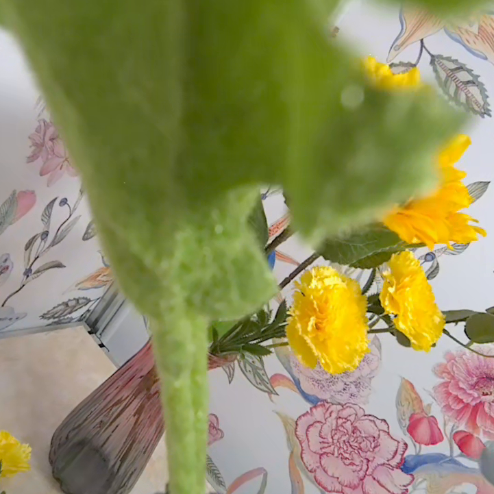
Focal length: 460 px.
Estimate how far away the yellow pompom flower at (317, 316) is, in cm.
33.9
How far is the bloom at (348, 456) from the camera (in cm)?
66.5
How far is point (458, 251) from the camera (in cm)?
61.2
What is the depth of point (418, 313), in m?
0.321
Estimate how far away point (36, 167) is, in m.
0.489
